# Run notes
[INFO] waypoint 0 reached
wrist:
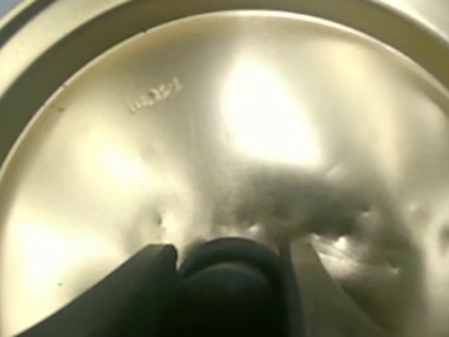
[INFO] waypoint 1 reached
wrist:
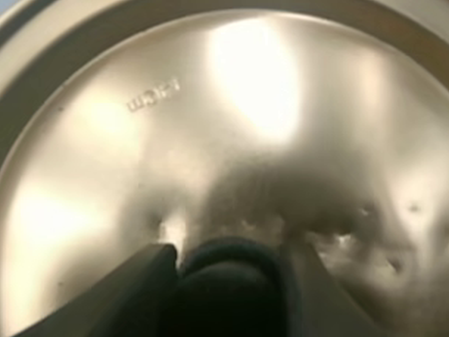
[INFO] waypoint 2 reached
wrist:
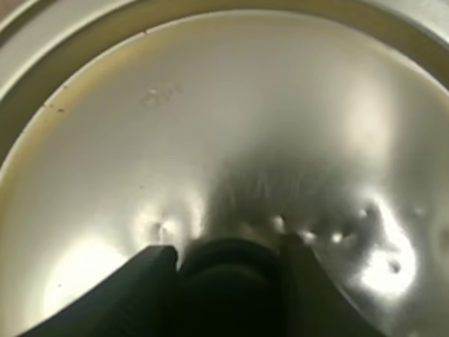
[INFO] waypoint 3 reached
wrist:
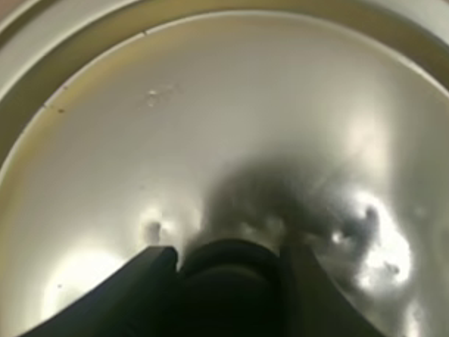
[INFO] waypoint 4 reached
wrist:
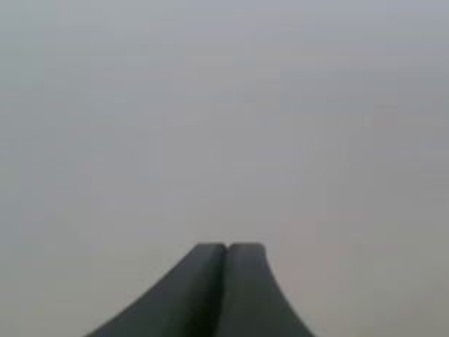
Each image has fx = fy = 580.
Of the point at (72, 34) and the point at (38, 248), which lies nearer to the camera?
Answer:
point at (72, 34)
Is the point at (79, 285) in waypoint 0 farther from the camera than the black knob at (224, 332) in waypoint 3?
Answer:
Yes.
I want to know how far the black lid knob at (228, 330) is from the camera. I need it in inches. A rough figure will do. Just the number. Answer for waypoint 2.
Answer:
4
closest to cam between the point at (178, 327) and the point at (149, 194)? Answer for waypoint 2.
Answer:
point at (178, 327)
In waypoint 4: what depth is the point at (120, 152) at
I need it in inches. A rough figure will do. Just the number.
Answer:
17
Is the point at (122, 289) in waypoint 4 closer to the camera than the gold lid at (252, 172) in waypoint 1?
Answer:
No.
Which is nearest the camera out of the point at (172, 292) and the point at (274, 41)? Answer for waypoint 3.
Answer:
point at (172, 292)
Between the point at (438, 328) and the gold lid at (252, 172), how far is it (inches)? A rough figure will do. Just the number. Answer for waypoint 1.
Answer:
2
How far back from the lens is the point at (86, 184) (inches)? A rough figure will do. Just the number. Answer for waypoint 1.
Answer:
6
